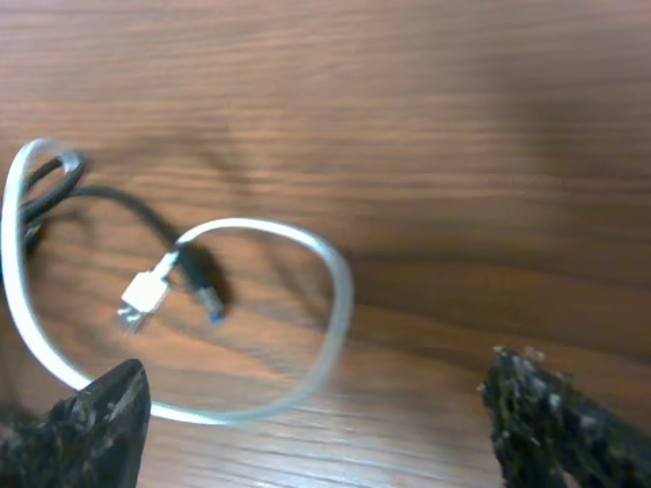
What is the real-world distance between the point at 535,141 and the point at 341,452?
5.71 inches

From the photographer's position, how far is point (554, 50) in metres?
0.194

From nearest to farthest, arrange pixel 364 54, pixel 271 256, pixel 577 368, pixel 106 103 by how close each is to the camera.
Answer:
pixel 577 368 < pixel 271 256 < pixel 364 54 < pixel 106 103

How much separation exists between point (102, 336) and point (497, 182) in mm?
186

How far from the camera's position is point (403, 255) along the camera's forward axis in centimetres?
18.0

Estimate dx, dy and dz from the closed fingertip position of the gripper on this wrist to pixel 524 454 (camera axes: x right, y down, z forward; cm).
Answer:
(4.2, 0.5, -1.0)

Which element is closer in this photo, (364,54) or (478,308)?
(478,308)

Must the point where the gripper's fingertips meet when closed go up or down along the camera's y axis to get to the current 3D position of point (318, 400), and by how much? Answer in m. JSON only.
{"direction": "down", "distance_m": 0.026}

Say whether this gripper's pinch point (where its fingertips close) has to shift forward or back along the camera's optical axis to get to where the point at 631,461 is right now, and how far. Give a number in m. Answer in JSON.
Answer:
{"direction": "back", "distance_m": 0.038}

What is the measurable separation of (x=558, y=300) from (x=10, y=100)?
31.1cm

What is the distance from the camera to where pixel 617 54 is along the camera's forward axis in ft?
0.614

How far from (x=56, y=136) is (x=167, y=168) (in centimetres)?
7.9

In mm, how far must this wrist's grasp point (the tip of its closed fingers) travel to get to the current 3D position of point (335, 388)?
79

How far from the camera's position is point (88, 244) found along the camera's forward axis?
21.4 cm

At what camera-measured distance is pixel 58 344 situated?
201mm

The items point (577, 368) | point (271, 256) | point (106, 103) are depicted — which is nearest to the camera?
point (577, 368)

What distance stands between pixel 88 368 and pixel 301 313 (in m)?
0.102

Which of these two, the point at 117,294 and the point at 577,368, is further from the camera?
the point at 117,294

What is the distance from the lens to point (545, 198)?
0.176m

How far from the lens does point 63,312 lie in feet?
0.674

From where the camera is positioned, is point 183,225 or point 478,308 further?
point 183,225

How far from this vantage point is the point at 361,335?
0.174 meters

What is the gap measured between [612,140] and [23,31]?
337mm

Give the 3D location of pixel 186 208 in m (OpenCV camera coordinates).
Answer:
(-0.067, -0.017, 0.208)

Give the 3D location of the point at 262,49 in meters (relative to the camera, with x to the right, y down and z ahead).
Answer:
(-0.033, -0.102, 0.227)

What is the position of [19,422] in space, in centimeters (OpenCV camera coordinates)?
(-13.9, 8.1, 19.3)

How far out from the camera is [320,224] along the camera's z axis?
192mm
